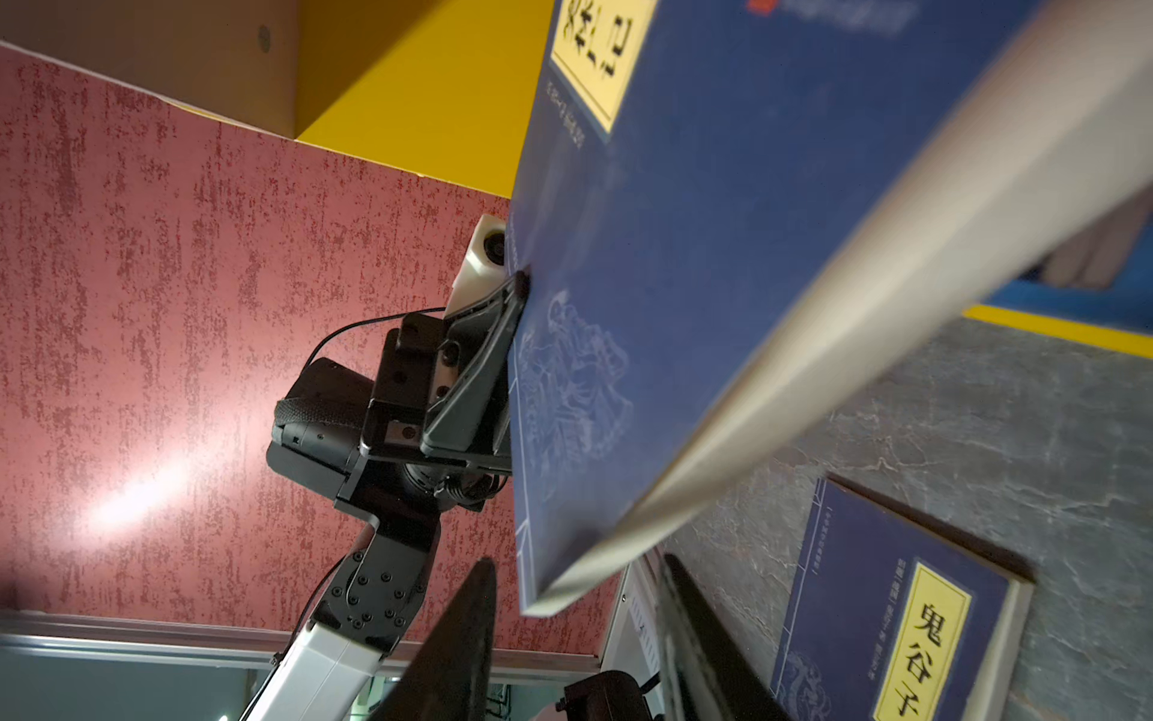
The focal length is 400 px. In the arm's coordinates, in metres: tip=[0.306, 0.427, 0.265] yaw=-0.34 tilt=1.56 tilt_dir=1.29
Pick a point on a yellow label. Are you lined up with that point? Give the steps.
Yellow label: pixel (934, 614)
Spot straight below the gripper: (564, 581)
Error right in the picture ≈ -0.082 m (measured in the arm's xy plane; from this camera angle, the point appears right of the landing spot)
Error up in the picture ≈ 0.065 m (measured in the arm's xy plane; from this camera angle, the point appears below the landing spot)
Picture right, in the arm's axes = (cos(yaw), sin(yaw)) = (cos(-0.34), sin(-0.34)) = (0.943, -0.333)
Picture up, in the arm's axes = (-sin(yaw), cos(yaw)) = (0.333, 0.943)
Move = error right × picture right + error up × picture up = -0.082 × (0.943, -0.333) + 0.065 × (0.333, 0.943) = (-0.056, 0.089) m
Target = tip + move = (0.306, 0.427) + (-0.056, 0.089) = (0.250, 0.516) m
Distance to move = √((-0.056)² + 0.089²) = 0.105 m
Lined up (within 0.02 m)? 0.105 ≥ 0.02, so no
